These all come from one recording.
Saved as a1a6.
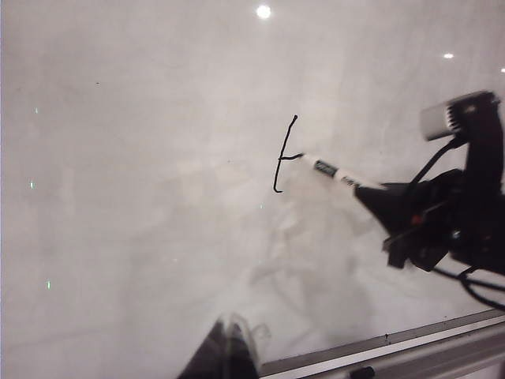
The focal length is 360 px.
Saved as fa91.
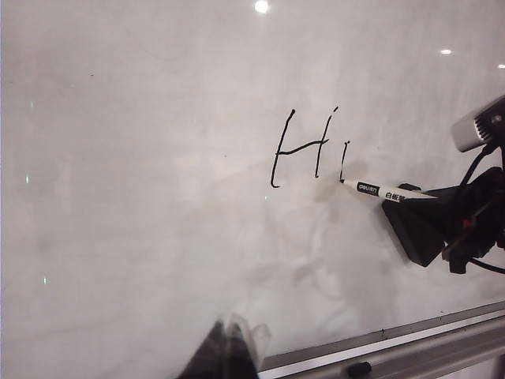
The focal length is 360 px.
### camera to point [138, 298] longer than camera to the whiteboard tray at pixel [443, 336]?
No

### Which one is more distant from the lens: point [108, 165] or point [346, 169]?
point [346, 169]

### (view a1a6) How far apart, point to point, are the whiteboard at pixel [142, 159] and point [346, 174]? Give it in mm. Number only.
240

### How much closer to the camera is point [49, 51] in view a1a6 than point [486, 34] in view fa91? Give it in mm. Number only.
201

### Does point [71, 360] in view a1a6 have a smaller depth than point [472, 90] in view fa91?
Yes

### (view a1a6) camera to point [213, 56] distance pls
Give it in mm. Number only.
341

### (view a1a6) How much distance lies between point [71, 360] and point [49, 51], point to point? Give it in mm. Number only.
289

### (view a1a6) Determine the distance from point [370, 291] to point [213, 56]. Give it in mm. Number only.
379

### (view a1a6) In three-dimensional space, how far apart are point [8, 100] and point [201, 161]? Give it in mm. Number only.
165

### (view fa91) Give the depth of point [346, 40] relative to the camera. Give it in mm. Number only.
397

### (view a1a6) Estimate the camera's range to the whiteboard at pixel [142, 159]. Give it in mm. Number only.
337

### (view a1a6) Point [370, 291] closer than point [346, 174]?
No

